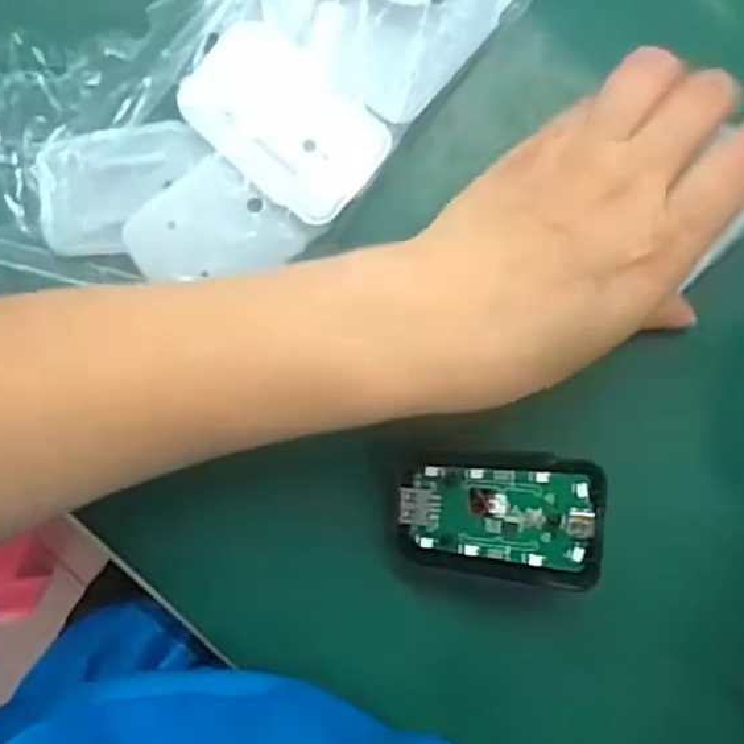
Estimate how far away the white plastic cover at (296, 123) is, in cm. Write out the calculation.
Edges: (205, 54), (359, 193)
Physical span ≈ 7.3 cm
Span in pixels = √((359 − 205)² + (193 − 54)²) = 207 px
Focal length ≈ 860 px
Depth = focal length × physical span ÷ span in pixels = 860 × 7.3 ÷ 207 = 30.3 cm
